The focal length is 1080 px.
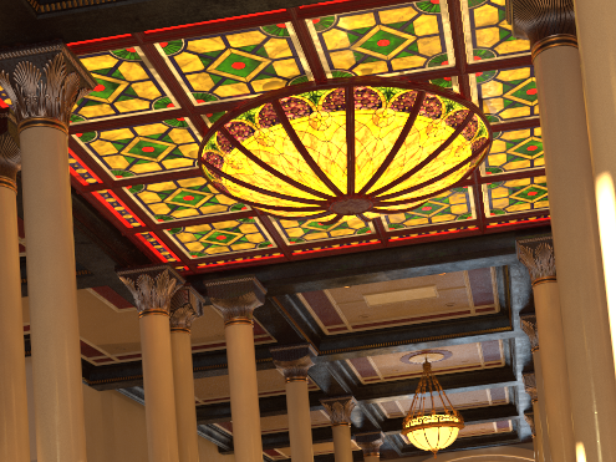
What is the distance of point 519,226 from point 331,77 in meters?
4.58

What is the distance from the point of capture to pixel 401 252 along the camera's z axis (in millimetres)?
14339

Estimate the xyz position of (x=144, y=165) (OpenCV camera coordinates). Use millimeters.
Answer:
(-1643, -612, 11681)

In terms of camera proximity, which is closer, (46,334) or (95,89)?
(46,334)

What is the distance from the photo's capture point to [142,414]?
69.2ft

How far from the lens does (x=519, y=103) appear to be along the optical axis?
36.0 ft

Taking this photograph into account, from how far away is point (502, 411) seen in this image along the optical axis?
2465cm

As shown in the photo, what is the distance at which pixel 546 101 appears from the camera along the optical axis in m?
8.20

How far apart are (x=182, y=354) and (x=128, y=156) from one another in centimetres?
347

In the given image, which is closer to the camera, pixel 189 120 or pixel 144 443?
pixel 189 120

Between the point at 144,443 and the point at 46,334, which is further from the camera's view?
the point at 144,443

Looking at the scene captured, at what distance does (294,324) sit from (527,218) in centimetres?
423

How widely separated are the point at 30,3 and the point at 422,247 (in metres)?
6.90

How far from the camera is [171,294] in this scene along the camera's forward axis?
1373cm

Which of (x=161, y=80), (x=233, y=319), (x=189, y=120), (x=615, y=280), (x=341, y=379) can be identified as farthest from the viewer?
(x=341, y=379)

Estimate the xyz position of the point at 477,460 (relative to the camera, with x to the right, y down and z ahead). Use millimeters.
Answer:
(4574, 6006, 28598)

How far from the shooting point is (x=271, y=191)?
11.3 m

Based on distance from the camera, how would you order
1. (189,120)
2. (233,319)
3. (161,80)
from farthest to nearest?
(233,319) → (189,120) → (161,80)

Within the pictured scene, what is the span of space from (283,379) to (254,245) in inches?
282

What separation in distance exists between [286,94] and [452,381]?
39.7 ft

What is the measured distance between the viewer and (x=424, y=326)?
1782 centimetres

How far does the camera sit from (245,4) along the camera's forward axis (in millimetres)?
8642

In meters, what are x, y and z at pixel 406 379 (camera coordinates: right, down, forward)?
(1.93, 2.84, 21.38)
